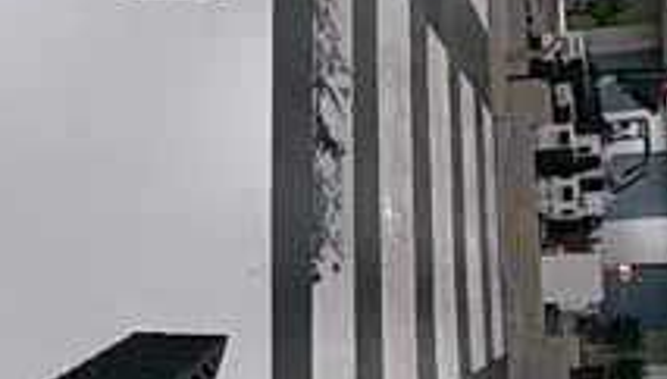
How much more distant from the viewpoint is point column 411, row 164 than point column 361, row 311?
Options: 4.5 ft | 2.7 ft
2.7 ft
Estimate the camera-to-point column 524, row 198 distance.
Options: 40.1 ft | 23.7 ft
23.7 ft
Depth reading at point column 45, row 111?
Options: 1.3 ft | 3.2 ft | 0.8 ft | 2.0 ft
1.3 ft
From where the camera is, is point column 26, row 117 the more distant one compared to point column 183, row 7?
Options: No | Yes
No
